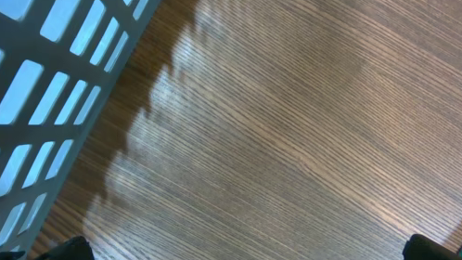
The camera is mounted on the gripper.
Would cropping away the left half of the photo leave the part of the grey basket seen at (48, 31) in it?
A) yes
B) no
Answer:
B
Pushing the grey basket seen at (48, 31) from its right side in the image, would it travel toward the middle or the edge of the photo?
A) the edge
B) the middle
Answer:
A
